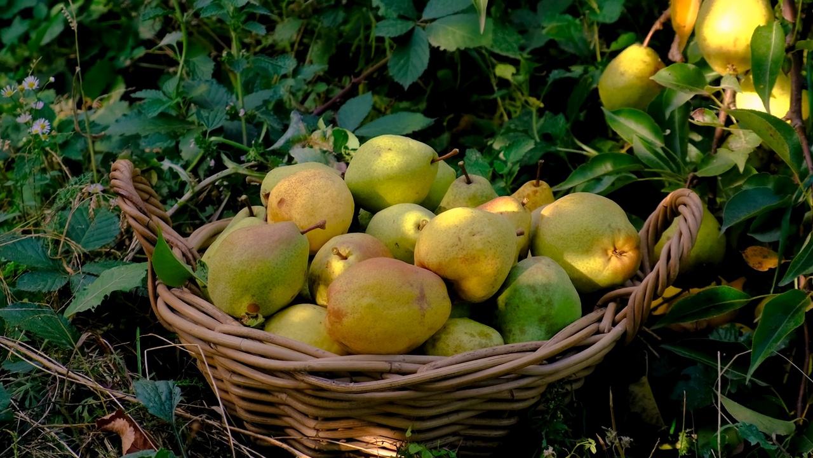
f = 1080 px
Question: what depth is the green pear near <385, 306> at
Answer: Seen from the camera, the green pear near <385, 306> lies at a depth of 73.7 centimeters.

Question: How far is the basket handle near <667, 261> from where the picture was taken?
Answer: The camera sees the basket handle near <667, 261> at a depth of 78.2 centimeters.

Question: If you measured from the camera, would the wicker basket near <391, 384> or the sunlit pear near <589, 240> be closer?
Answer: Between the wicker basket near <391, 384> and the sunlit pear near <589, 240>, the one closer to the camera is the wicker basket.

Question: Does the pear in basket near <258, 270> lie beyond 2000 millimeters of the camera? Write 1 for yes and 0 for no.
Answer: 0

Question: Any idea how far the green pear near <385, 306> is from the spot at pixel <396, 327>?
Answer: A straight line from the green pear near <385, 306> to the spot at pixel <396, 327> would be 1.6 centimeters long.

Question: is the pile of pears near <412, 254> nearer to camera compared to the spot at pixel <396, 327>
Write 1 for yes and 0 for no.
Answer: 0

